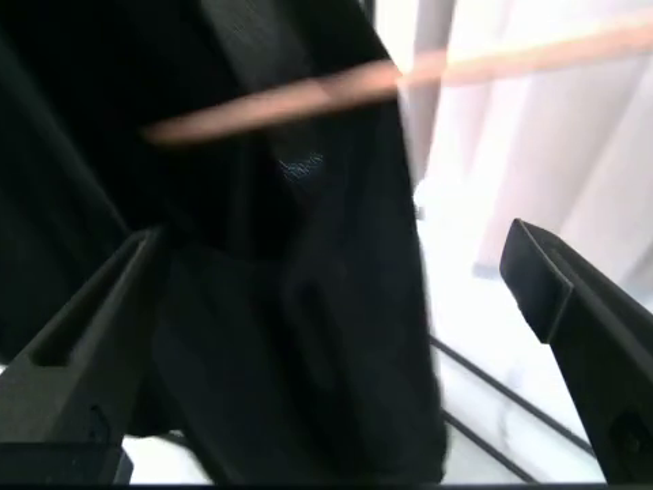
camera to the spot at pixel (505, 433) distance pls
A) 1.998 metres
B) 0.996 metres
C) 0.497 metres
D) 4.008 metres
B
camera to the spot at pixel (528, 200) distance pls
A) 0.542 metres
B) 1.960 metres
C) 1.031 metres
C
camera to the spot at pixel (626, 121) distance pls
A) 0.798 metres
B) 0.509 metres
A
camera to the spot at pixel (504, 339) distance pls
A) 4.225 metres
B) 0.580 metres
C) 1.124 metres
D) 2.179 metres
C
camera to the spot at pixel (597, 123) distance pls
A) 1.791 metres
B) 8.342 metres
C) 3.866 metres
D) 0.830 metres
D
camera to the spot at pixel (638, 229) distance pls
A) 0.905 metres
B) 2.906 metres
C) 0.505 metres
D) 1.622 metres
A
